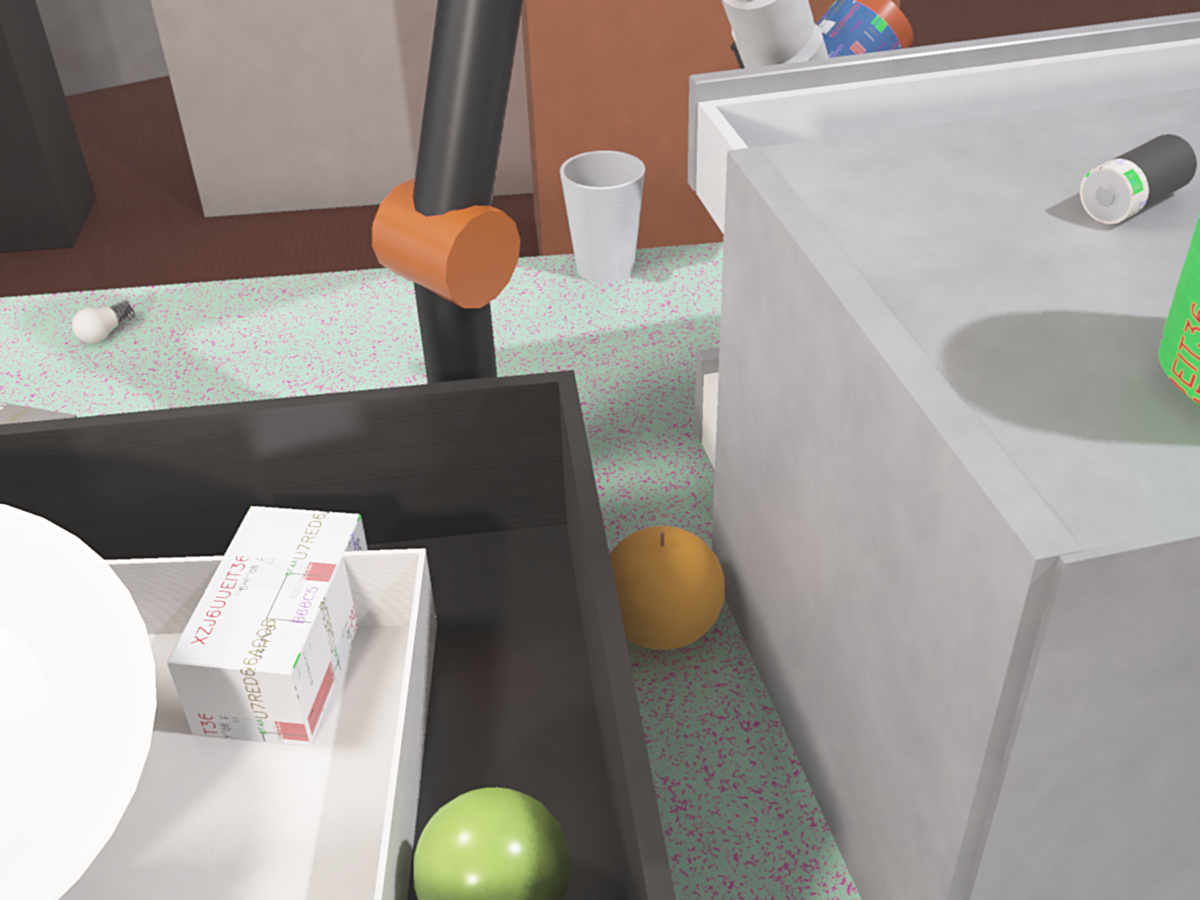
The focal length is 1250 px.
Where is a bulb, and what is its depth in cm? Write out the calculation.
Position in the image: (101, 321)
Edge pixels: (73, 329), (135, 316)
Span in the image = sqrt((135 - 73)^2 + (329 - 316)^2) = 63 px
Real span ≈ 5.0 cm
Depth = focal length * real span / span in the image = 1250 * 5.0 / 63 = 99.2 cm
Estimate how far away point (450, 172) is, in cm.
72.0
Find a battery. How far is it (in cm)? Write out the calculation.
Position in the image: (1138, 178)
Edge pixels: (1126, 153), (1151, 204)
Span in the image = sqrt((1151 - 1126)^2 + (204 - 153)^2) = 57 px
Real span ≈ 2.5 cm
Depth = focal length * real span / span in the image = 1250 * 2.5 / 57 = 54.8 cm
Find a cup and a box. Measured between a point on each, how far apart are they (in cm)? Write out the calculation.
Cup: pixel (603, 212), depth ≈ 102.9 cm
Box: pixel (270, 628), depth ≈ 67.9 cm
Offset across the image ≈ 34.5 cm
Depth offset = 102.9 - 67.9 = 35.0 cm
Total distance = sqrt(offset across the image^2 + depth offset^2) = sqrt(34.5^2 + 35.0^2) = 49.1 cm
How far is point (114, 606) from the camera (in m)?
0.626
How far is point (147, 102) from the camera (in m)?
3.023
